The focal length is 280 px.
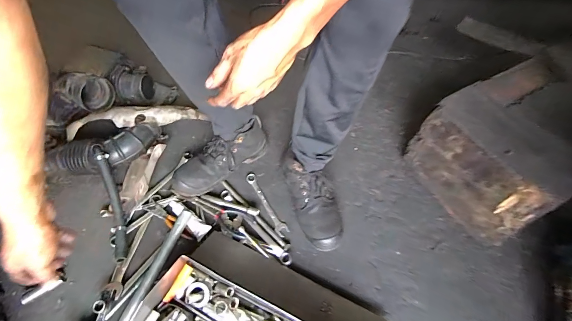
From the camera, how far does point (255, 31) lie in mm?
346

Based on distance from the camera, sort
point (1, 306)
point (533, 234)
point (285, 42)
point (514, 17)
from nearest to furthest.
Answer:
point (285, 42), point (1, 306), point (533, 234), point (514, 17)

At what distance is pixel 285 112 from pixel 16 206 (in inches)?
28.34

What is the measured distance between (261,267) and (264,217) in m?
0.131

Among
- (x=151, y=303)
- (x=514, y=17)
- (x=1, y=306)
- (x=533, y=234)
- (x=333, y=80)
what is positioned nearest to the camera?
(x=333, y=80)

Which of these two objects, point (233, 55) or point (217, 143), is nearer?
point (233, 55)

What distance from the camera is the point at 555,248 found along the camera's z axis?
0.684m

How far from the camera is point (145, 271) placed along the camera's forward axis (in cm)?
66.3

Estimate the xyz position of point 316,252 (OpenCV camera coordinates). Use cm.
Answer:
(7.6, 22.7, 69.7)

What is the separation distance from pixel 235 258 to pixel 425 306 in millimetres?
500

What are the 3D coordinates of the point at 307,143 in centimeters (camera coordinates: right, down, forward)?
(4.8, -3.8, 64.6)

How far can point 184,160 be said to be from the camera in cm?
82.8

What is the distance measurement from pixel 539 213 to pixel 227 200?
701mm

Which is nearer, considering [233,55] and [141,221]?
[233,55]

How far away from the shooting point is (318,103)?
1.721 ft

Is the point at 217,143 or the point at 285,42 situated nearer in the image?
the point at 285,42

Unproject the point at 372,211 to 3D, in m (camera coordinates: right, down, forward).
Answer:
(0.236, 0.140, 0.772)

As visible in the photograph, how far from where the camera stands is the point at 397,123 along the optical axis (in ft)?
3.048

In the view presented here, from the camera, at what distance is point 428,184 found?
0.812 metres

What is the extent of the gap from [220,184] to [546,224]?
862 mm

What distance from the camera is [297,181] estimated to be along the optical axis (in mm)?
746

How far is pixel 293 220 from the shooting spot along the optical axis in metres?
0.752

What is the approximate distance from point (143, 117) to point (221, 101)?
19.00 inches
